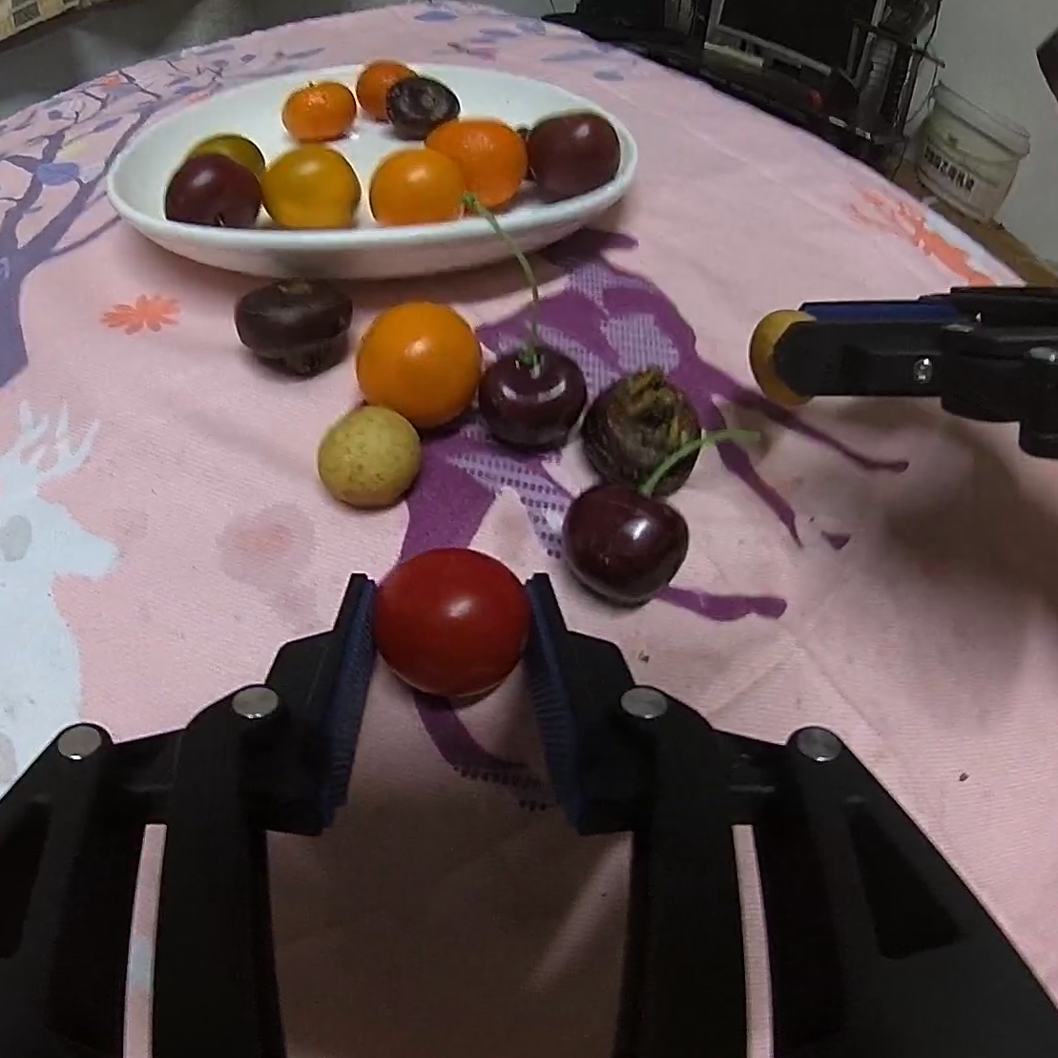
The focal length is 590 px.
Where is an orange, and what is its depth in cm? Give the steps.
Location: (420, 352)
Edges: (365, 333), (475, 388)
Span in pixels = √((475 - 365)² + (388 - 333)²) = 123 px
Actual span ≈ 3.3 cm
Distance from the camera = focal length × actual span / span in pixels = 590 × 3.3 / 123 = 15.8 cm
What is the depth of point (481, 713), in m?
0.117
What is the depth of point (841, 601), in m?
0.130
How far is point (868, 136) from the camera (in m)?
0.703
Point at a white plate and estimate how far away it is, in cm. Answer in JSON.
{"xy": [367, 249], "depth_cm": 17.4}
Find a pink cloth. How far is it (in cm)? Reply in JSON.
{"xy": [2, 481], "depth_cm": 14.9}
